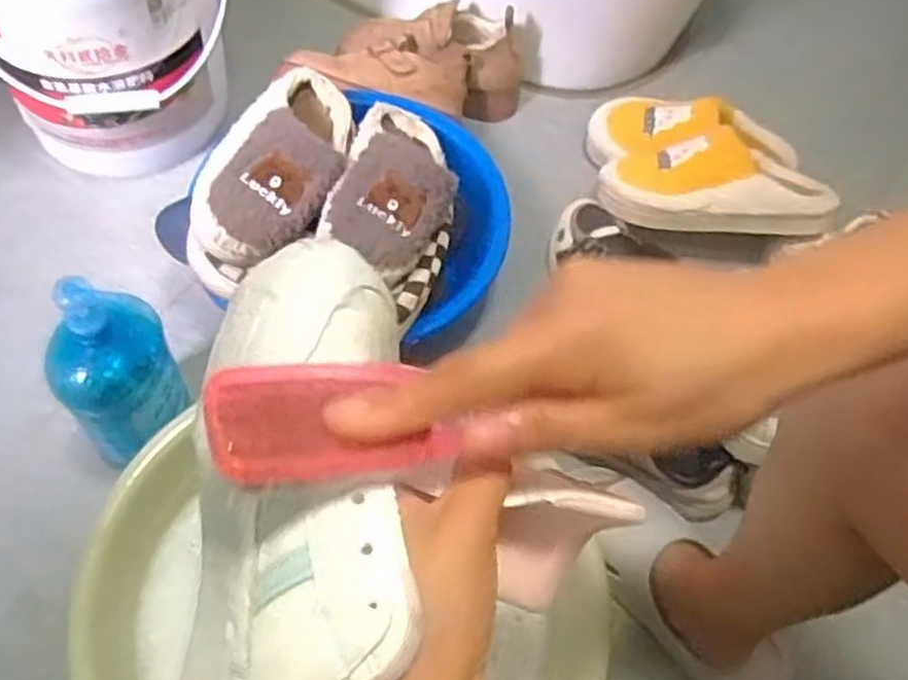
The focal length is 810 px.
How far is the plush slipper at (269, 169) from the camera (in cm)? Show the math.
Edge pixels: (340, 90), (196, 275)
True size across the line of sight ≈ 23.5 cm
Apparent size = √((340 − 196)² + (275 − 90)²) = 234 px
Depth = focal length × true size ÷ apparent size = 810 × 23.5 ÷ 234 = 81.3 cm
